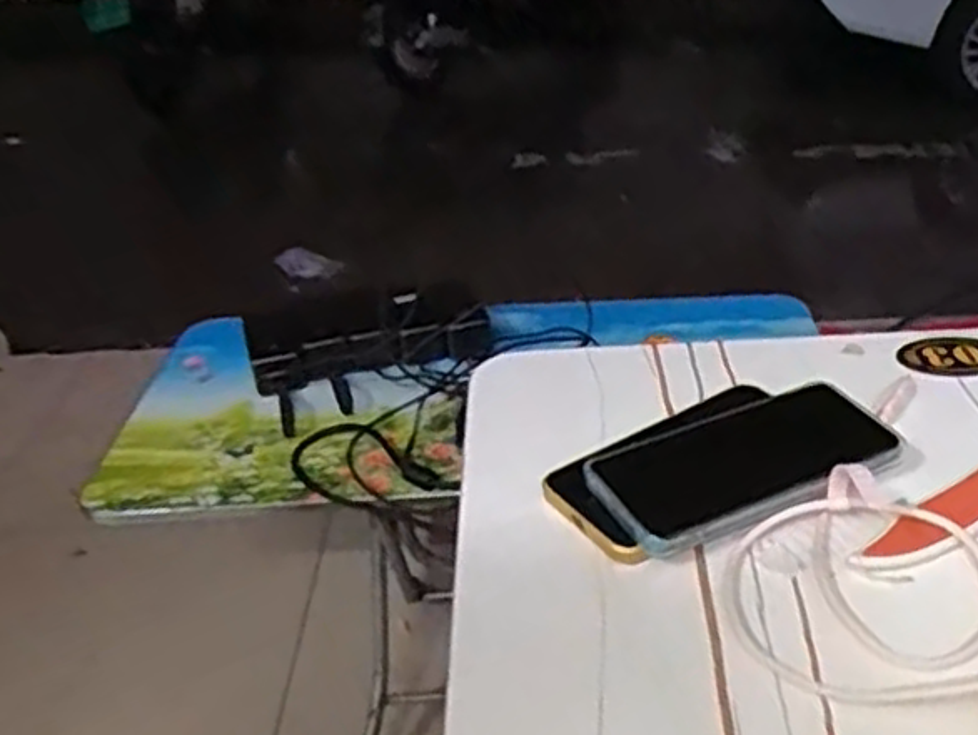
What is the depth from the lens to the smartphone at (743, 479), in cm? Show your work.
Edge pixels: (611, 515), (879, 419)
True size across the line of sight ≈ 15.5 cm
Apparent size = √((879 - 611)² + (515 - 419)²) = 285 px
Focal length ≈ 1020 px
Depth = focal length × true size / apparent size = 1020 × 15.5 / 285 = 55.5 cm
